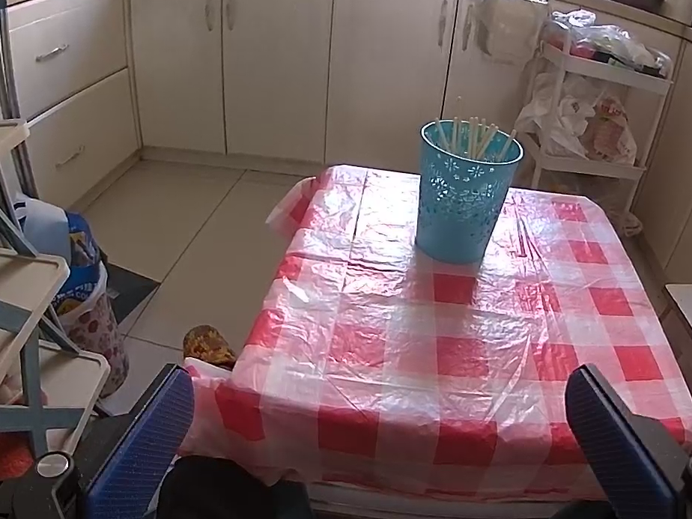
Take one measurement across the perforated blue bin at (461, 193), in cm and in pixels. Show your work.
Physical span ≈ 10.8 cm
Edges: (420, 186), (503, 203)
Apparent span = √((503 - 420)² + (203 - 186)²) = 85 px
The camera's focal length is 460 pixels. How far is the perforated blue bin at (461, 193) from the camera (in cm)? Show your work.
Distance = focal length × physical span / apparent span = 460 × 10.8 / 85 = 58.4 cm
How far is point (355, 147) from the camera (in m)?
1.556
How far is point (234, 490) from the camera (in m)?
0.390
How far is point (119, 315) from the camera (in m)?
1.013
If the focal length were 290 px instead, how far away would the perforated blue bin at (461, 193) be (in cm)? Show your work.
Distance = focal length × physical span / apparent span = 290 × 10.8 / 85 = 36.8 cm
